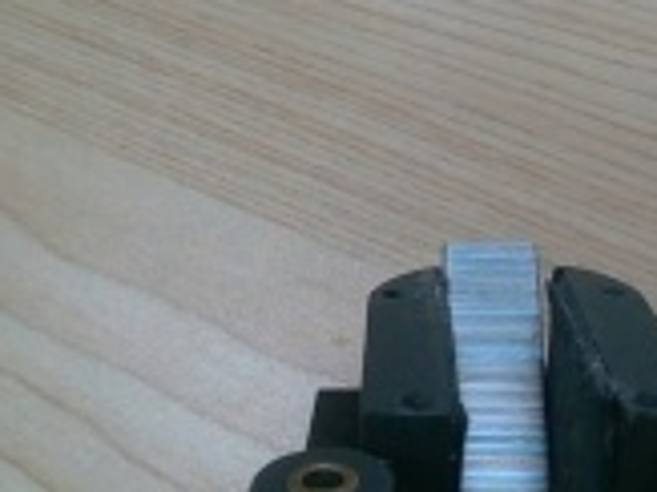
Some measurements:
[INFO] depth at point x=163, y=332: 5.0 inches
[INFO] point x=155, y=272 camera depth: 5.3 inches
[INFO] distance from camera to point x=304, y=356: 4.8 inches
[INFO] depth to point x=259, y=98: 6.0 inches
[INFO] camera depth of point x=473, y=98: 5.6 inches
[INFO] point x=320, y=14 depth value: 6.4 inches
